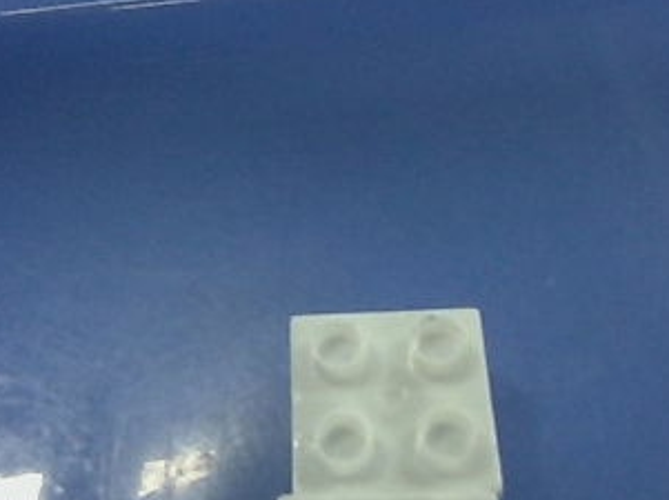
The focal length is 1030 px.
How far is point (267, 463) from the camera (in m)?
0.180
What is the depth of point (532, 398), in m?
0.185
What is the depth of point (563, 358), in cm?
19.0
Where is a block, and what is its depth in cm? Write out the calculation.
Position in the image: (392, 412)
Edge pixels: (294, 407), (489, 401)
Apparent size = sqrt((489 - 294)^2 + (407 - 401)^2) = 195 px
Real size ≈ 3.1 cm
Depth = focal length * real size / apparent size = 1030 * 3.1 / 195 = 16.4 cm
